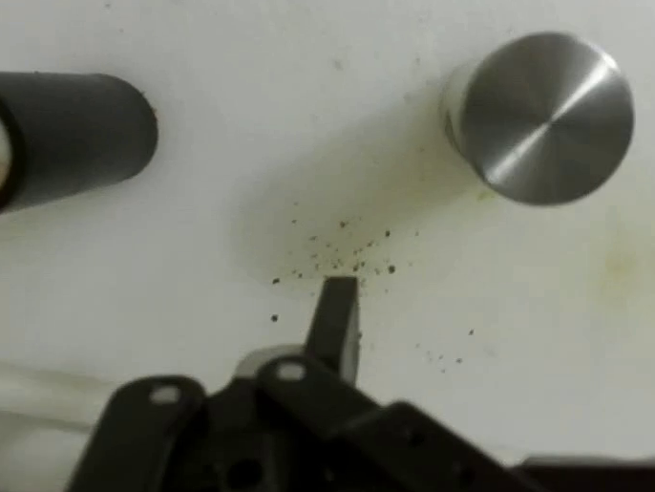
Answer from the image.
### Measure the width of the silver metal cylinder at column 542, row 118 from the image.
0.044 meters

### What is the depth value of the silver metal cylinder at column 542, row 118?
0.173 meters

